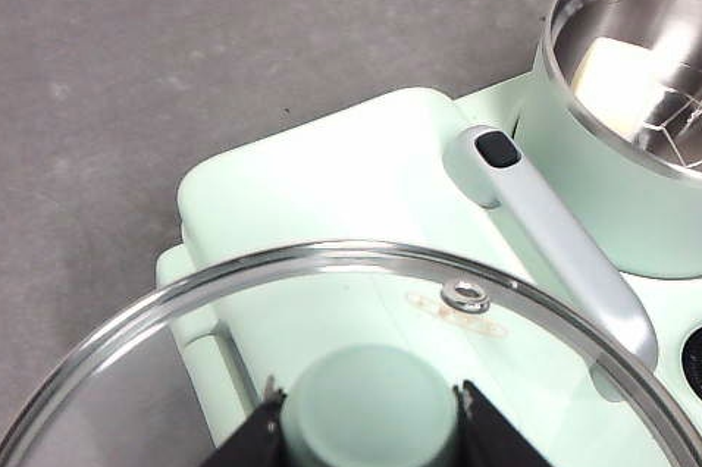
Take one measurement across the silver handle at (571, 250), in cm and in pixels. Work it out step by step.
Physical size ≈ 12.8 cm
Opposite edges: (458, 136), (655, 335)
Size in pixels = √((655 - 458)² + (335 - 136)²) = 280 px
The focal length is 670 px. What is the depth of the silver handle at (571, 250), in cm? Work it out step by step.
Distance = focal length × physical size / size in pixels = 670 × 12.8 / 280 = 30.6 cm
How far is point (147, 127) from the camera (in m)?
0.475
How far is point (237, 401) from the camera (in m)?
0.302
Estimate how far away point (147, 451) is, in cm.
16.9
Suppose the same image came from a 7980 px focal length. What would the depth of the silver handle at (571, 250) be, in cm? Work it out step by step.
Distance = focal length × physical size / size in pixels = 7980 × 12.8 / 280 = 364.8 cm
